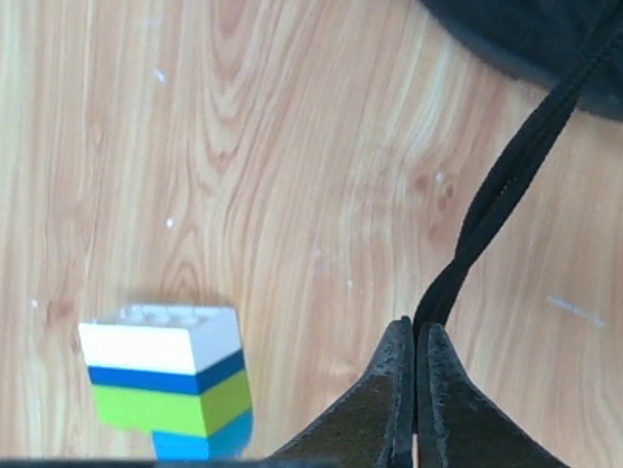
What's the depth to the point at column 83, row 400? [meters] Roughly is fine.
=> 0.38 meters
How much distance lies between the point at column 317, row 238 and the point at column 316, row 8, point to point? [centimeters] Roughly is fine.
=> 9 centimeters
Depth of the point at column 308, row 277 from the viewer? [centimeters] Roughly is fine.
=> 29 centimeters
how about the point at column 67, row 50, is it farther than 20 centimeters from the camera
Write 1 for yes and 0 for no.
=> 1
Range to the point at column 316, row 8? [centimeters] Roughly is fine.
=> 26 centimeters
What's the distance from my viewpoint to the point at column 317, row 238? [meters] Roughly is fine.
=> 0.28 meters
